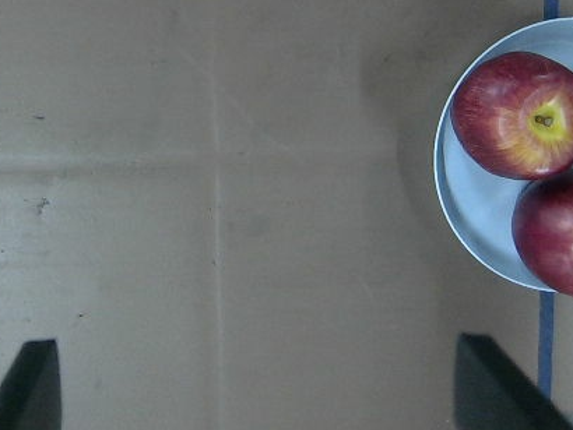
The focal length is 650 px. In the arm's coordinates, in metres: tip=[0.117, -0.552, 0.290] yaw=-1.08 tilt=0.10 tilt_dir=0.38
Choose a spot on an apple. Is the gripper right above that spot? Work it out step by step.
Apple: at (520, 110)
Spot straight below the gripper: (222, 200)
Error right in the image ≈ 0.172 m
Error up in the image ≈ 0.058 m
Image right, in the arm's axes = (cos(yaw), sin(yaw)) = (cos(-1.08), sin(-1.08)) = (0.471, -0.882)
Image up, in the arm's axes = (-sin(yaw), cos(yaw)) = (0.882, 0.471)
Move = error right × image right + error up × image up = 0.172 × (0.471, -0.882) + 0.058 × (0.882, 0.471) = (0.132, -0.124) m
Target = tip + move = (0.117, -0.552) + (0.132, -0.124) = (0.249, -0.676) m
Distance to move = √(0.132² + (-0.124)²) = 0.181 m
Lined up (within 0.02 m)? 0.181 ≥ 0.02, so no
